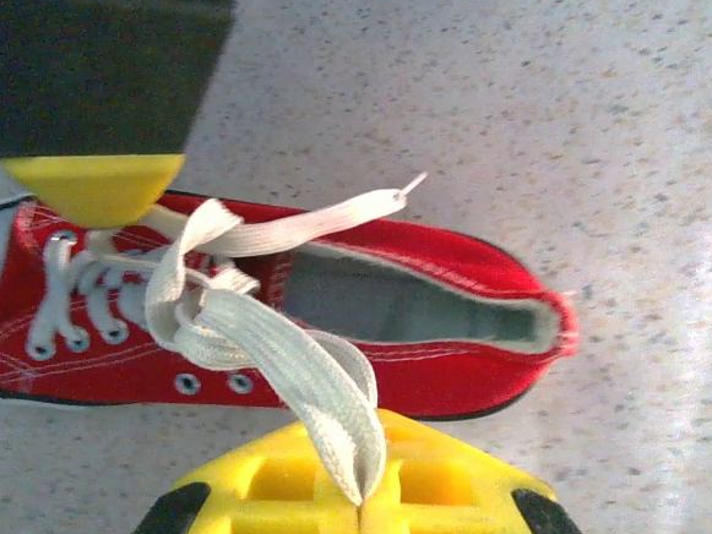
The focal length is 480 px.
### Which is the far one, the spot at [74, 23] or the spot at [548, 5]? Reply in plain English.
It's the spot at [548, 5].

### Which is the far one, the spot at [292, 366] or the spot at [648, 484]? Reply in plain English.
It's the spot at [648, 484].

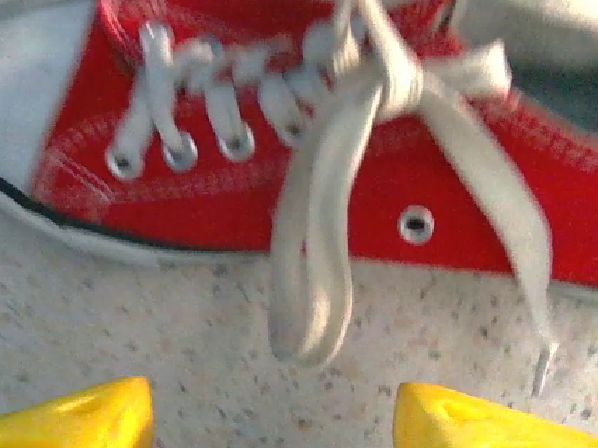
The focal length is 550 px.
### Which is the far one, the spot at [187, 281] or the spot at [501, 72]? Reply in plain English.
It's the spot at [187, 281].

